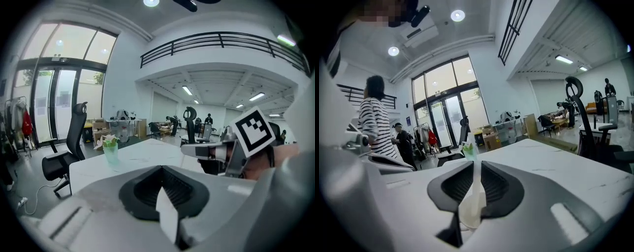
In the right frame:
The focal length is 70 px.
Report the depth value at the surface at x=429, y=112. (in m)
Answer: About 3.19 m.
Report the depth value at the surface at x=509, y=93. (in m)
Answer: About 2.73 m.
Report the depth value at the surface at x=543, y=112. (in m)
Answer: About 2.67 m.
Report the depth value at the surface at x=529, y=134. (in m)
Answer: About 2.68 m.
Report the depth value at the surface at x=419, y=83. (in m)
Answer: About 3.16 m.
